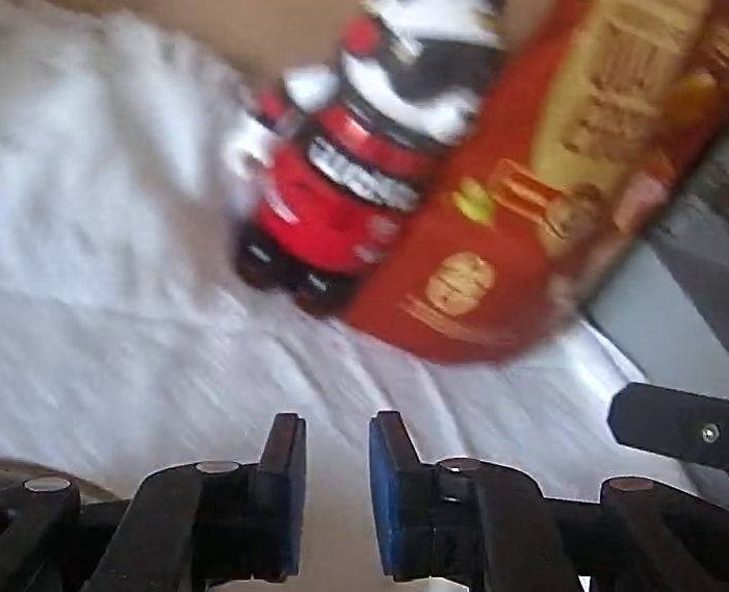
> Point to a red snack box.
(580, 160)
